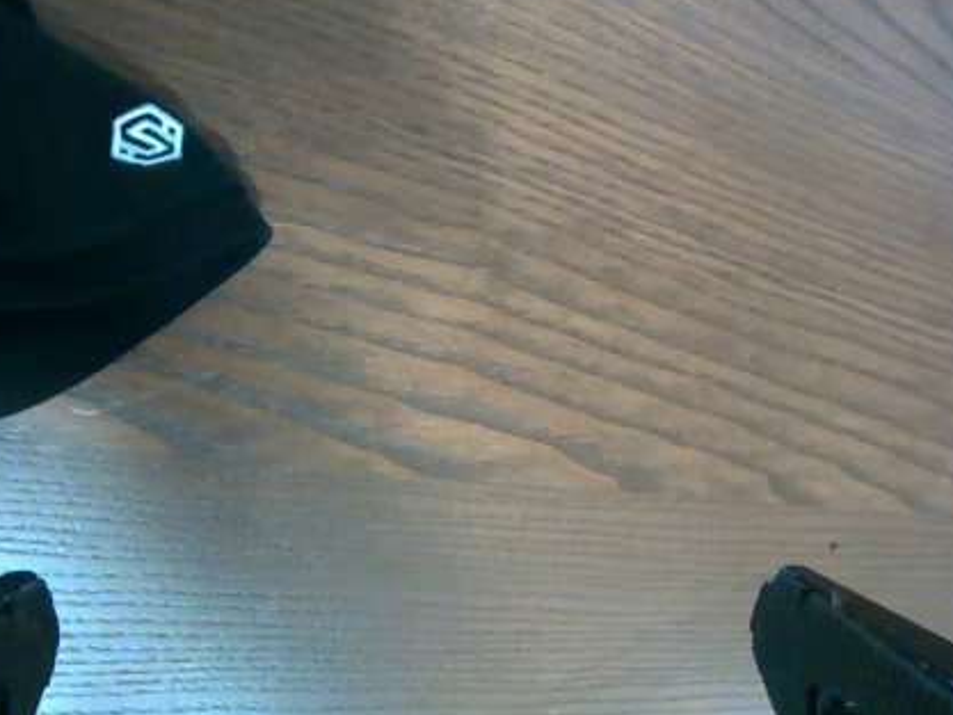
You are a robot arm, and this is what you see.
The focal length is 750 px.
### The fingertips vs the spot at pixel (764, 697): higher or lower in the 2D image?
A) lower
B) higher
B

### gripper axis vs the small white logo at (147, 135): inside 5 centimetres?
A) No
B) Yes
A

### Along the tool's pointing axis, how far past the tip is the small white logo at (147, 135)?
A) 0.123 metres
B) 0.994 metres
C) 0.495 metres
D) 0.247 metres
A

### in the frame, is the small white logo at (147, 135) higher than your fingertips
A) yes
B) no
A

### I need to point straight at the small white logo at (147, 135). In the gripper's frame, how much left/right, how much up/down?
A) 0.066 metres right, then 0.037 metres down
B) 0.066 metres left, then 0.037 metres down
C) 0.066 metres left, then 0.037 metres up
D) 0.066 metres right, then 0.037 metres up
C

